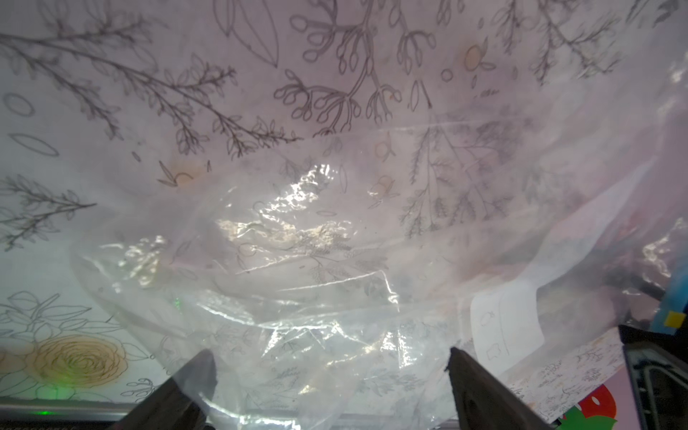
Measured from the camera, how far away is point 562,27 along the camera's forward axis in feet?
0.379

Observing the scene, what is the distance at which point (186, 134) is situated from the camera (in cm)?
9.1

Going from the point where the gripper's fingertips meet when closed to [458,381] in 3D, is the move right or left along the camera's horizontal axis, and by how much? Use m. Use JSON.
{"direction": "right", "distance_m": 0.046}

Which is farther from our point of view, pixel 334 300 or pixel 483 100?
pixel 334 300

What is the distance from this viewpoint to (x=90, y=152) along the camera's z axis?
0.085m

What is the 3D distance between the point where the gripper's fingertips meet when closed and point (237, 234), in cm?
6.9

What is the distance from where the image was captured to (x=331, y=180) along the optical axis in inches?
4.62

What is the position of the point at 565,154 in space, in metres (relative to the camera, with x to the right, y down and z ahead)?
(0.151, -0.044, 0.157)

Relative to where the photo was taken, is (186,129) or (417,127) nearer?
(186,129)

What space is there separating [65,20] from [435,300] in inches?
8.97

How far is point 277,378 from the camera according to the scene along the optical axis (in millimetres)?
174

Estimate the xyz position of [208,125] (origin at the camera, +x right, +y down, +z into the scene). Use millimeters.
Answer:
(-48, -36, 92)

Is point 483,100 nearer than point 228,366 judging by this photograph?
Yes

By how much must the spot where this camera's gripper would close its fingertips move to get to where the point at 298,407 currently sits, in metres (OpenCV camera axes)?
(-0.028, 0.089, 0.104)

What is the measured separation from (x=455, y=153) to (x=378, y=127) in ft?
0.164

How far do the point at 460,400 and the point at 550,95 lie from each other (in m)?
0.152

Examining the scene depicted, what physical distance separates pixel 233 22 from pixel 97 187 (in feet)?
0.247

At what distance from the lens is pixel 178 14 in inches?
3.00

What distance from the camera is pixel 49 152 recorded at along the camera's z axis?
8.2cm

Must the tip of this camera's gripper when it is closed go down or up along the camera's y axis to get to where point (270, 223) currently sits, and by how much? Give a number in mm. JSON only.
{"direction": "up", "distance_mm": 52}

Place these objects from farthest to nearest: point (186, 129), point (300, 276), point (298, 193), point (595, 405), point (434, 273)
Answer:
point (595, 405) > point (434, 273) > point (300, 276) > point (298, 193) > point (186, 129)

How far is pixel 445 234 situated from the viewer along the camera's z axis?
15.9cm

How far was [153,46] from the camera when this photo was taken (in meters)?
0.078

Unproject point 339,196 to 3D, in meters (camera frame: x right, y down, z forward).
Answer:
(0.003, -0.014, 0.123)

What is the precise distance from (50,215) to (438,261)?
0.653 ft

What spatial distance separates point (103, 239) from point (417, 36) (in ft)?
0.498

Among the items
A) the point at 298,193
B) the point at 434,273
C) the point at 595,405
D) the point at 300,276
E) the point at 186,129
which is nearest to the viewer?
the point at 186,129
